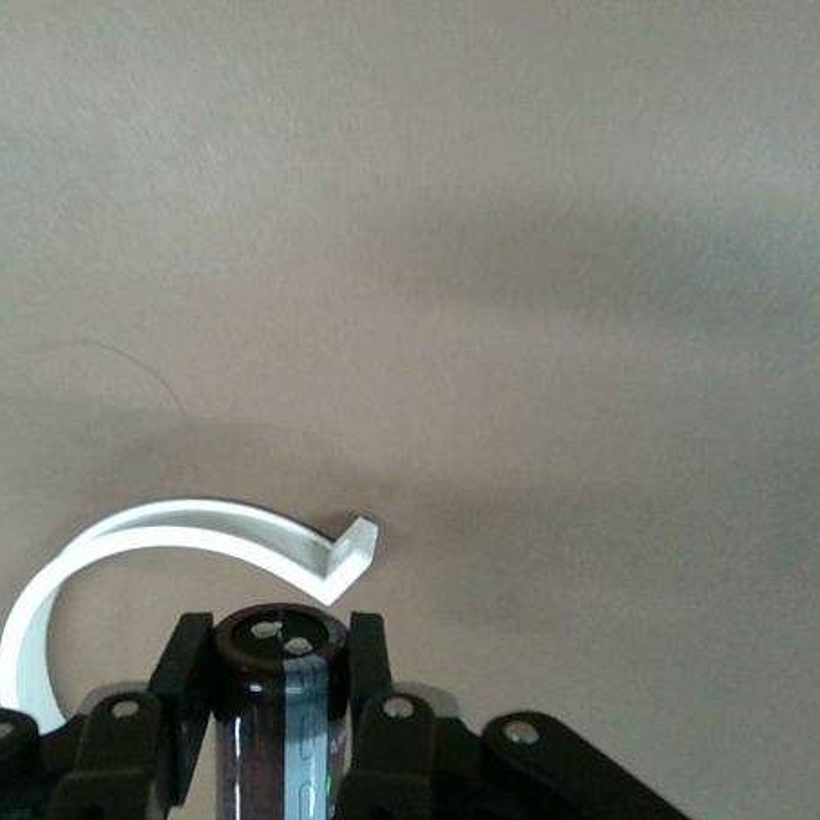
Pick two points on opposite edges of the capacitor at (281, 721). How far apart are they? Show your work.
Physical span ~ 2.5 cm
Endpoints: (216, 721), (339, 721)
Span in pixels = 339 - 216 = 123 px
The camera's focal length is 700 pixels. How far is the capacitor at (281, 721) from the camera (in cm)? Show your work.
Distance from the camera = focal length * physical span / span in pixels = 700 * 2.5 / 123 = 14.2 cm
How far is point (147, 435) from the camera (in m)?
0.26
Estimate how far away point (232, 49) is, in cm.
22.0
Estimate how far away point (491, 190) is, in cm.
22.4
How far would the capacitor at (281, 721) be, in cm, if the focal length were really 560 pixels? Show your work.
Distance from the camera = focal length * physical span / span in pixels = 560 * 2.5 / 123 = 11.4 cm
